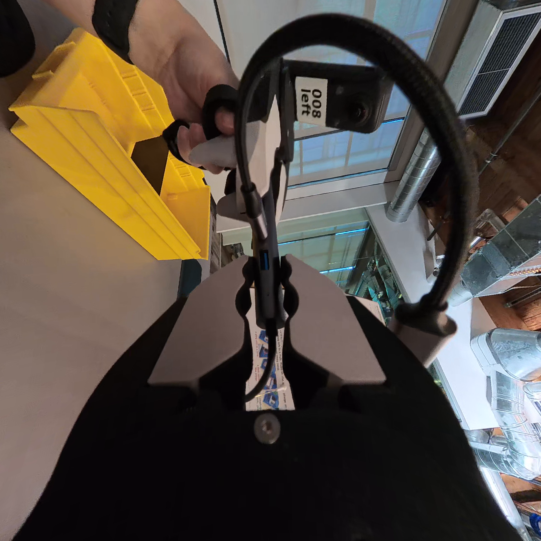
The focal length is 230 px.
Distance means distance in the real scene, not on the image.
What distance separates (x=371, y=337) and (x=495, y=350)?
300.9 cm

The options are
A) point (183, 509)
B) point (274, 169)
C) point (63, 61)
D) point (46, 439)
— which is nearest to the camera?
point (183, 509)

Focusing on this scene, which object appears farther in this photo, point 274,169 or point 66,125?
point 66,125

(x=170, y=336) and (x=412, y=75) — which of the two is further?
(x=170, y=336)

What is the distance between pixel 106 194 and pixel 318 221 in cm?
371.0

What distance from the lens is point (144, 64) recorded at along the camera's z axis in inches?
7.90

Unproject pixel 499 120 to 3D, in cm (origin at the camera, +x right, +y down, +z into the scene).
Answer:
(237.1, -155.9, 235.4)

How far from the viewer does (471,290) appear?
2244 millimetres

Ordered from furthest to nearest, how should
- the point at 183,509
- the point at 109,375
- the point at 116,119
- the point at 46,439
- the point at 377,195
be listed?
1. the point at 377,195
2. the point at 116,119
3. the point at 46,439
4. the point at 109,375
5. the point at 183,509

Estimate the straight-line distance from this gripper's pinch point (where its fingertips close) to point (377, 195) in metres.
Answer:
3.923

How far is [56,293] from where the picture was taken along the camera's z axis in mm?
252

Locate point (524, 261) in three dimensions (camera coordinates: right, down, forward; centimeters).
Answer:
(190.6, -6.9, 170.3)

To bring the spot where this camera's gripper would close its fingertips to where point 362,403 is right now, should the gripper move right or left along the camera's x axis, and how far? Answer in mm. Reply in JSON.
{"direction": "right", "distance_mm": 25}

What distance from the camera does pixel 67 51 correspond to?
267 millimetres

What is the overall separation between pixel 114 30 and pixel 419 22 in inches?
129.18

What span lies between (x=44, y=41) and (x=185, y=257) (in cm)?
32.9

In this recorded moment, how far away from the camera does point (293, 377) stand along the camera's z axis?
0.076 m

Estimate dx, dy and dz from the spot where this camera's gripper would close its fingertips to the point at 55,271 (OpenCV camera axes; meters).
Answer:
(-0.240, 0.008, 0.110)

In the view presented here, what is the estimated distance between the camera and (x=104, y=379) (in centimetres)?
6.4

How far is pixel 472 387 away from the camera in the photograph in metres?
2.242

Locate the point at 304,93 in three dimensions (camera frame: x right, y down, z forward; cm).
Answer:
(3.1, -16.0, 20.6)

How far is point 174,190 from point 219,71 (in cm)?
41.1

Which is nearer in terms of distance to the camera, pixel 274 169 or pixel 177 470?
pixel 177 470

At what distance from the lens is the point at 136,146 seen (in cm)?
42.2

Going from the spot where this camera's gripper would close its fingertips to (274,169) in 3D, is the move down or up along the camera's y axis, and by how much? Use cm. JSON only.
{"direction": "up", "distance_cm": 7.8}

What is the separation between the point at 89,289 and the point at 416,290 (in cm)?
325.2

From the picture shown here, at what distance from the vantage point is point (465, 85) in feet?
5.955
